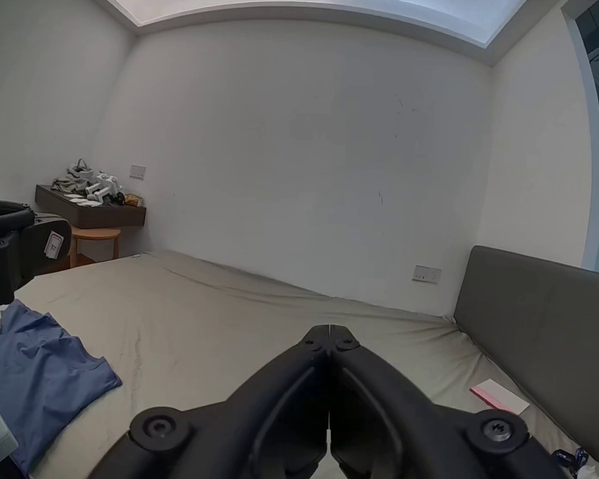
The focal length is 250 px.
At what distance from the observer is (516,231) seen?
895 mm

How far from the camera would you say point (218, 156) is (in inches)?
60.07

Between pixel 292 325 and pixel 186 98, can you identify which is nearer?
pixel 292 325

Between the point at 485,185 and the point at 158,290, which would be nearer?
the point at 158,290

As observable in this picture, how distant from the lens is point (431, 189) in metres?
1.31

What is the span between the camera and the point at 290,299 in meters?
1.30

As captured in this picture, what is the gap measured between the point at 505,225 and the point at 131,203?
2439mm

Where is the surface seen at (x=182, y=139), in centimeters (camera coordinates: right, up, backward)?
(-86.9, 70.2, -156.5)

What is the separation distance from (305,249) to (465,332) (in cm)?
106.5

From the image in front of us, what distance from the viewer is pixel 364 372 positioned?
72mm

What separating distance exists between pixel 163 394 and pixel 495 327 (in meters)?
1.29

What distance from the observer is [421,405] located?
0.05m

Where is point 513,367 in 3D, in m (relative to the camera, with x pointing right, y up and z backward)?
(0.837, -0.546, -0.641)

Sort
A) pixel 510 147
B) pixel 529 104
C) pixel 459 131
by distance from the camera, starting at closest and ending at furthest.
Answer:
pixel 529 104 → pixel 510 147 → pixel 459 131

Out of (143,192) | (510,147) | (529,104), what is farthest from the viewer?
(143,192)

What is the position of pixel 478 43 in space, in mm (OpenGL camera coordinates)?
(1182, 1343, -993)

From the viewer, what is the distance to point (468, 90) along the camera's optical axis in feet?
3.89

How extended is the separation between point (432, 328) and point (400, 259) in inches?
17.74

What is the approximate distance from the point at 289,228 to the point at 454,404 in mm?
1225

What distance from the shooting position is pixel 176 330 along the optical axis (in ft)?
2.53

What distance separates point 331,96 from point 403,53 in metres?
0.62

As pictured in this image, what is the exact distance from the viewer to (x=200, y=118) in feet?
5.01

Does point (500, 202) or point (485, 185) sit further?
point (485, 185)
